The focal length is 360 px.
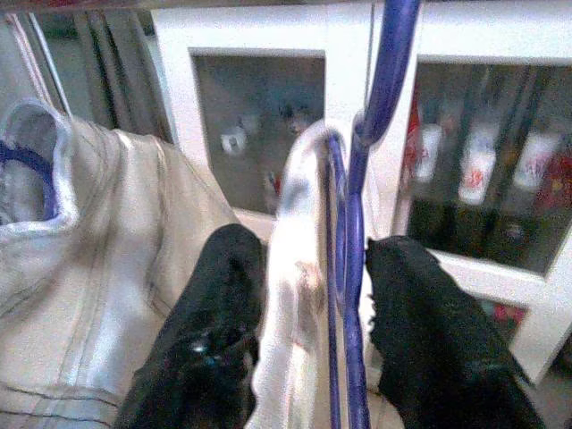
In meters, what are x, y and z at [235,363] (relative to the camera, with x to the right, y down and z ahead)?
(-0.009, 0.027, 0.065)

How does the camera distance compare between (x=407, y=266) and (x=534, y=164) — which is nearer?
(x=407, y=266)

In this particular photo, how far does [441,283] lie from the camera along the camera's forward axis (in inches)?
2.80

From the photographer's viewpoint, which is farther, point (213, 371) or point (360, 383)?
point (360, 383)

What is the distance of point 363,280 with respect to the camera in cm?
11.7

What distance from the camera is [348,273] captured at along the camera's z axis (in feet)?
0.365

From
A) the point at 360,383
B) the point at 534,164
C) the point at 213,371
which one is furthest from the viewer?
the point at 534,164

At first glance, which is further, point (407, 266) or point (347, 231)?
point (347, 231)

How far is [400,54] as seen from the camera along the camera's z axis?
0.068m

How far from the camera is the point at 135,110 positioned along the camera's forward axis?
103.1cm

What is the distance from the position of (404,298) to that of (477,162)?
0.703m

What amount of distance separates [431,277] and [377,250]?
0.026m

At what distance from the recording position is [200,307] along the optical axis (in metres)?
0.066

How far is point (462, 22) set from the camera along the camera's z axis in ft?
1.545

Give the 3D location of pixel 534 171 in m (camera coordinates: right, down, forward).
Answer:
(0.452, -0.071, 0.656)

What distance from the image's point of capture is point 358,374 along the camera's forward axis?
0.309ft

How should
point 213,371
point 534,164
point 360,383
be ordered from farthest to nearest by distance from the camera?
point 534,164 → point 360,383 → point 213,371

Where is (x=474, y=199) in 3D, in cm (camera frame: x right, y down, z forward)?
(36.9, -2.1, 70.7)

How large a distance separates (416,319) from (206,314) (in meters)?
0.041

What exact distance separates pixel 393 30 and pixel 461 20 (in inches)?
19.84

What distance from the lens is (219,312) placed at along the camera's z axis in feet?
0.219

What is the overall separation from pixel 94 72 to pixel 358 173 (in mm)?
1113

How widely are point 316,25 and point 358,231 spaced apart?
0.512 m
